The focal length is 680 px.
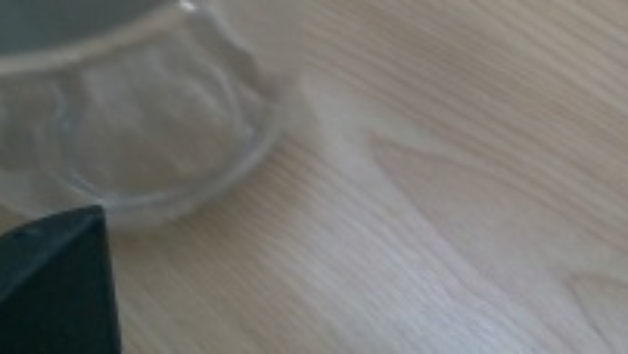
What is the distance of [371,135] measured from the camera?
0.552ft

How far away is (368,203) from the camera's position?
0.159m

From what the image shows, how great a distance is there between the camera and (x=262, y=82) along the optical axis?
0.589ft

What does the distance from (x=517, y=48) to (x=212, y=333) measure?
0.108m

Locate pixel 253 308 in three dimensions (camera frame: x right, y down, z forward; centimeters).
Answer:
(-1.3, 2.9, 14.7)

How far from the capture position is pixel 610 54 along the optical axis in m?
0.177

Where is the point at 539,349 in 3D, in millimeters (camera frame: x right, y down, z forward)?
(47, 36, 137)

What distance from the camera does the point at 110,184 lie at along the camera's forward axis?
6.49 inches

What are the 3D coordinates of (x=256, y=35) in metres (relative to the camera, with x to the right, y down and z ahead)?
(-0.015, -0.039, 0.189)

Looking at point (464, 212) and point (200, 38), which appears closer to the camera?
point (464, 212)

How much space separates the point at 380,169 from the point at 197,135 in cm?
4.6

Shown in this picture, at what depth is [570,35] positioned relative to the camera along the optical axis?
18.1 cm

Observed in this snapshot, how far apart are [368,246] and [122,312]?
0.181 ft

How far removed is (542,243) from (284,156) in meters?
0.065

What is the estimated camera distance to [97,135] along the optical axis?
173 millimetres

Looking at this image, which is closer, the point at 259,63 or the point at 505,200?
the point at 505,200

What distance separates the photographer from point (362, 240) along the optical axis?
0.504 ft

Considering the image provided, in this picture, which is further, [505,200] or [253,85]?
[253,85]

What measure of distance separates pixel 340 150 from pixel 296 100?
0.063 ft

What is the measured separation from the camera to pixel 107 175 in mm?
166

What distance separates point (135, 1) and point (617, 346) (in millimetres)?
114
